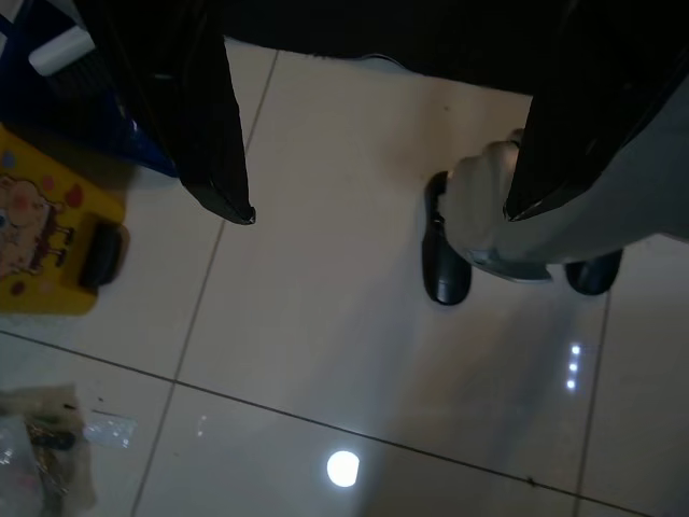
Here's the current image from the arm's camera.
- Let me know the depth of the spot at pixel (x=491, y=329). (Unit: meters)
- 0.605m.
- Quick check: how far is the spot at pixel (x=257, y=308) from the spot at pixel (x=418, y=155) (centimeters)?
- 32.7cm
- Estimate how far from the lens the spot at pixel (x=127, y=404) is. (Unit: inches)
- Depth: 24.0in.
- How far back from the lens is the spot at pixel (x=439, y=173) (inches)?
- The camera is 24.4in from the spot at pixel (x=439, y=173).
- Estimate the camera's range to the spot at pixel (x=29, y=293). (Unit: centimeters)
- Maybe 50.8cm.
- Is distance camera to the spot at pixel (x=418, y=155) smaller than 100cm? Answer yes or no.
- Yes.
